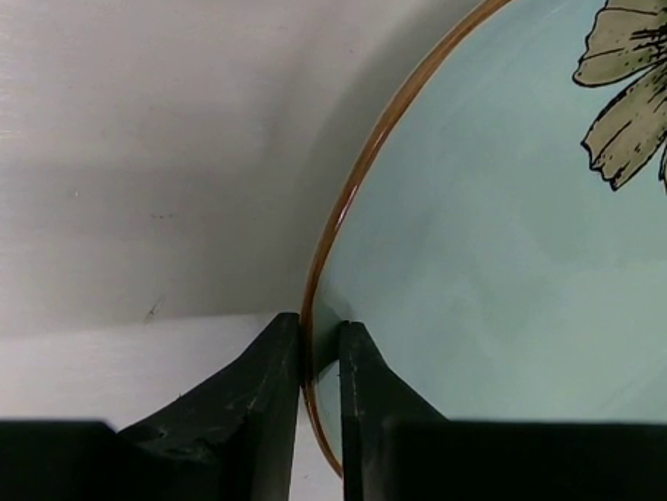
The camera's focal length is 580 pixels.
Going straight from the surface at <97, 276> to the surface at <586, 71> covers 5.1 inches.
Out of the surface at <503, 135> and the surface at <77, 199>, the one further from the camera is the surface at <503, 135>.
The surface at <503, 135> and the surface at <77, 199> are 4.0 inches apart.
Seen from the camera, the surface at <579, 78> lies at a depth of 5.7 inches.
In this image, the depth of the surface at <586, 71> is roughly 5.7 inches.
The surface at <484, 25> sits 5.2 inches from the camera.
